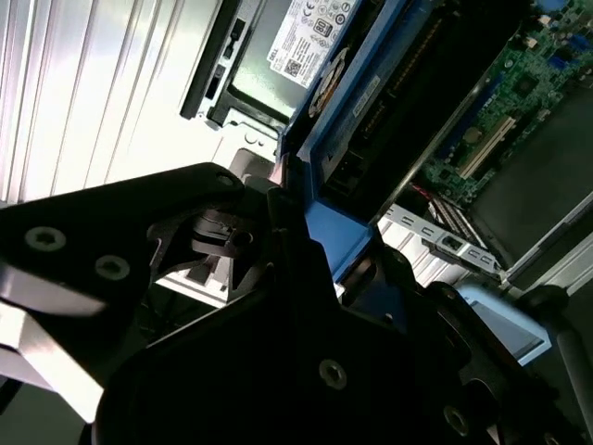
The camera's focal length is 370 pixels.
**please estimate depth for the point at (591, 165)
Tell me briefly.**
About 327mm.

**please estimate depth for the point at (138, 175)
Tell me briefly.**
About 497mm.

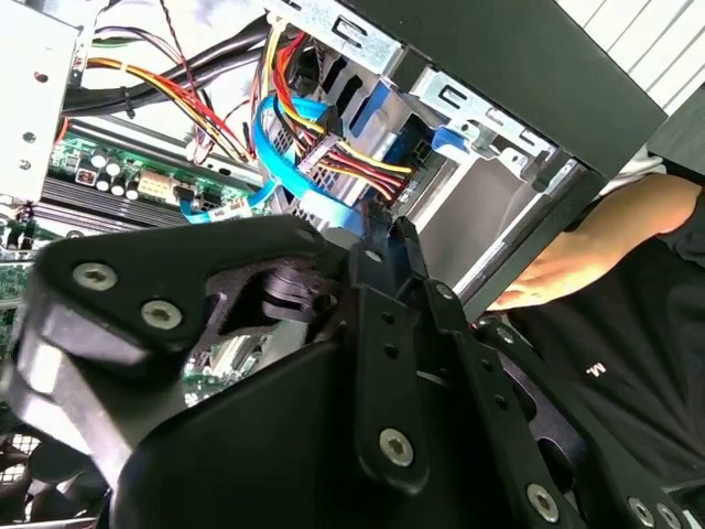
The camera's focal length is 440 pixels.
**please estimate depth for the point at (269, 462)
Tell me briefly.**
About 62mm.

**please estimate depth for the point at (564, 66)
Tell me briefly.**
About 161mm.

